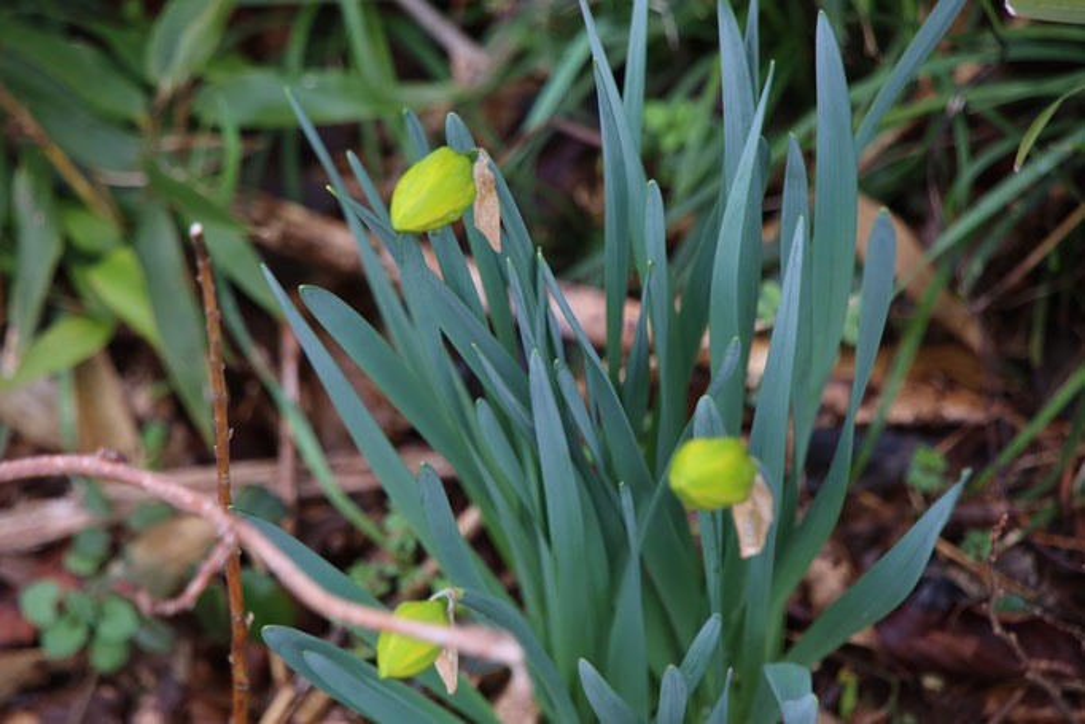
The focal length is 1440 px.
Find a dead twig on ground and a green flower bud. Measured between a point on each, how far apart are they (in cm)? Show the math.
Dead twig on ground: at (190, 589), depth ≈ 46.4 cm
Green flower bud: at (711, 473), depth ≈ 38.4 cm
Gap across the image ≈ 16.5 cm
Depth gap = 46.4 - 38.4 = 8.0 cm
Straight-line distance = √(gap across the image² + depth gap²) = √(16.5² + 8.0²) = 18.3 cm
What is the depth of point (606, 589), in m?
0.521
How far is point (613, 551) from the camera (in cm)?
52.5
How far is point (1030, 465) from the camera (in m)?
0.679
